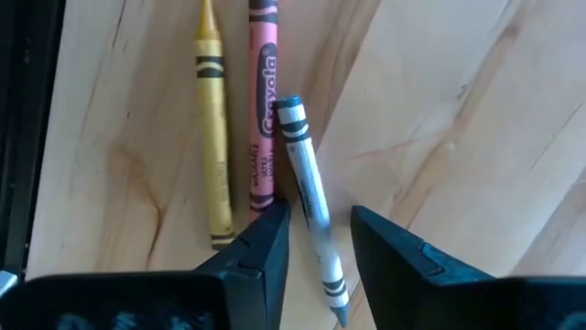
If y increases upward from the bottom of the image, is the y of the grey crayon seen at <309, 196> minus the y of the yellow crayon seen at <212, 128> negative or positive?
Negative
Sweeping a ruler's edge bottom-to-top across the picture, which object does it meet first, the grey crayon seen at <309, 196> or the pink crayon seen at <263, 109>?
The grey crayon
A sideways reach starts at the grey crayon seen at <309, 196> and ends at the yellow crayon seen at <212, 128>. Which image direction is that, left or right?
Left
